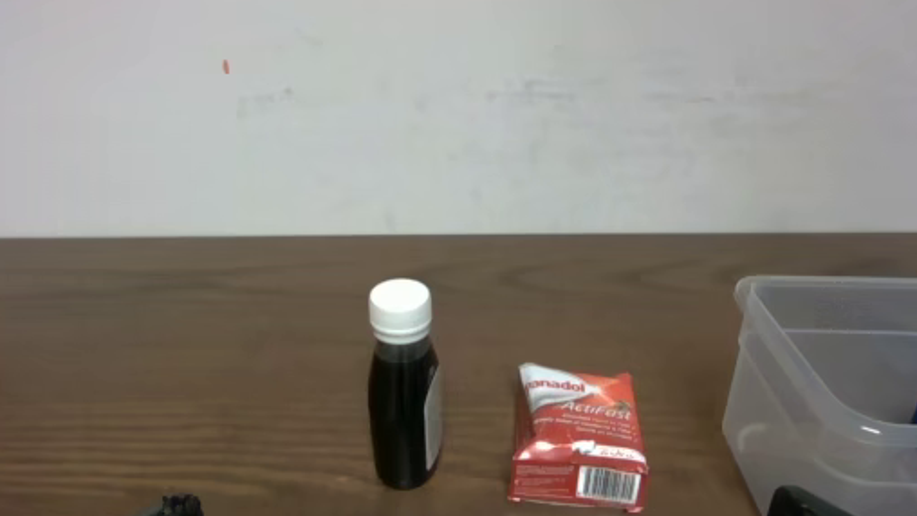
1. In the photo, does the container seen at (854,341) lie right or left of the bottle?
Right
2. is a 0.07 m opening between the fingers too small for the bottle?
Nope
